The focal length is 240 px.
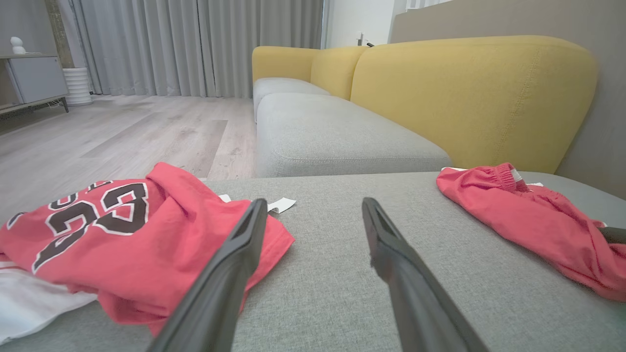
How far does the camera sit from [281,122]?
2.665ft

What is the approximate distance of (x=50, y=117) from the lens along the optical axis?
6.325 feet

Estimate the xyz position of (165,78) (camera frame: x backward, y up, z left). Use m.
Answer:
(-3.045, 1.411, 1.930)

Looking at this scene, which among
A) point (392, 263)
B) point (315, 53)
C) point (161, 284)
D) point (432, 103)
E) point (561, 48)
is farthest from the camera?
point (315, 53)

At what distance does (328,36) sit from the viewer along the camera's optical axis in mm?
2939

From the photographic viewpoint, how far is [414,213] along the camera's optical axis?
30.7cm

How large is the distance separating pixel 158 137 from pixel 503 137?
1.912 meters

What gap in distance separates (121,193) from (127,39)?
3707 millimetres

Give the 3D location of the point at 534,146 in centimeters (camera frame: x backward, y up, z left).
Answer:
(-65.2, 11.4, -62.3)

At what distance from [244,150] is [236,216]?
136.0 cm

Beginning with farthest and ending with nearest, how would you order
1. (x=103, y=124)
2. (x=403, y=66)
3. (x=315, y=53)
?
(x=315, y=53)
(x=103, y=124)
(x=403, y=66)

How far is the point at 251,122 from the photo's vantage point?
2.186 m

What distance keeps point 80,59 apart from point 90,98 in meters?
0.695

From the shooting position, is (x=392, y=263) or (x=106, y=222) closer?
(x=392, y=263)

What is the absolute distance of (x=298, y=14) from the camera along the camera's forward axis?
3.068 metres

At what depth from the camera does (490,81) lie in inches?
25.76

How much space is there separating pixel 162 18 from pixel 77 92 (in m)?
1.298

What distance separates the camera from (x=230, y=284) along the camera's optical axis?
0.215 feet

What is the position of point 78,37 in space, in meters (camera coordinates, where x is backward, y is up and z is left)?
(-2.615, 1.746, 2.759)

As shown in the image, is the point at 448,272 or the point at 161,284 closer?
the point at 161,284

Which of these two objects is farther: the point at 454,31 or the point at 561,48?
the point at 454,31

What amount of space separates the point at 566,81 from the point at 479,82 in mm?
197

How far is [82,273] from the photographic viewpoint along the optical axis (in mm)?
141
